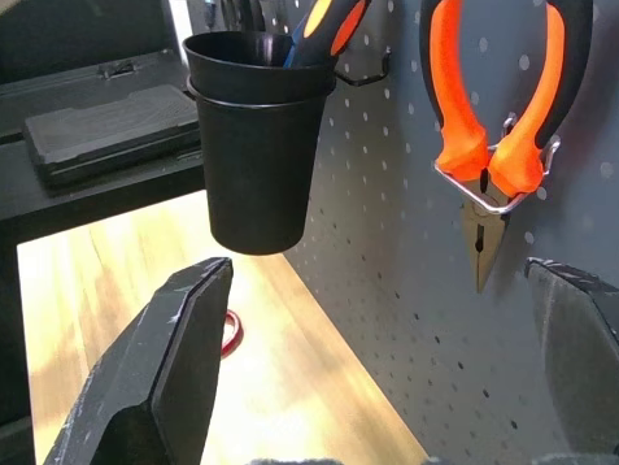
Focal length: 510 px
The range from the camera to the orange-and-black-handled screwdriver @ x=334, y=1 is 25.6 centimetres.
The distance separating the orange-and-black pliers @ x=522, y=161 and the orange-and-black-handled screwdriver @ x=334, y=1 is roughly 12.8 centimetres.
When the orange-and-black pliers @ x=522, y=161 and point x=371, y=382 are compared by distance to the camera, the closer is the orange-and-black pliers @ x=522, y=161.
